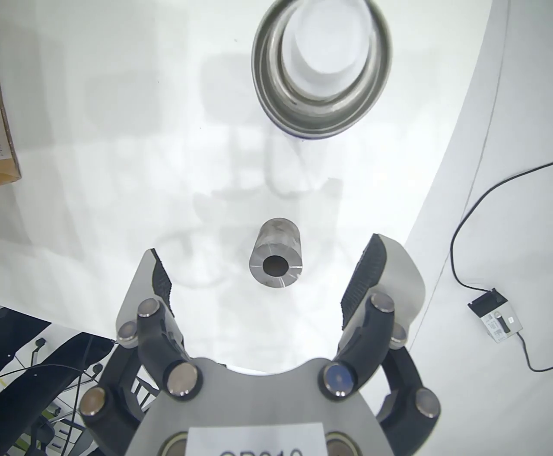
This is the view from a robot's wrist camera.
1. Find the real distance, not the image one, between pixel (397, 144) and pixel (300, 289).
~157 millimeters
2. How far is pixel (387, 125) from me, looking through this camera?
~145 millimeters
3. Say which is more distant from the camera: pixel (291, 195) or pixel (300, 289).
pixel (300, 289)
4. what is distance of pixel (353, 359) to the camera
~62 millimeters
